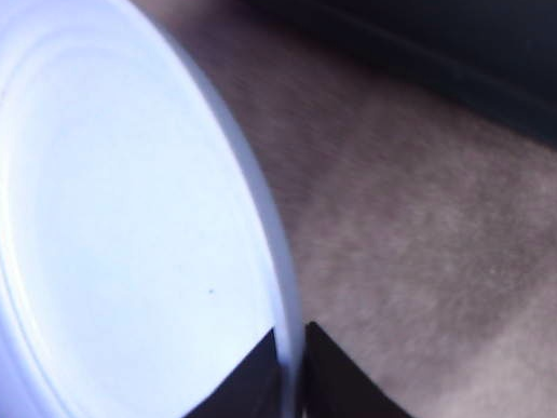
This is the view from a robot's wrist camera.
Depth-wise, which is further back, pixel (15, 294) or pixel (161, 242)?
It would be pixel (15, 294).
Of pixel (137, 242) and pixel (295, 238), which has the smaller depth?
Pixel (137, 242) is nearer.
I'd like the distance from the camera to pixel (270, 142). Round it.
Estimated at 21 centimetres.
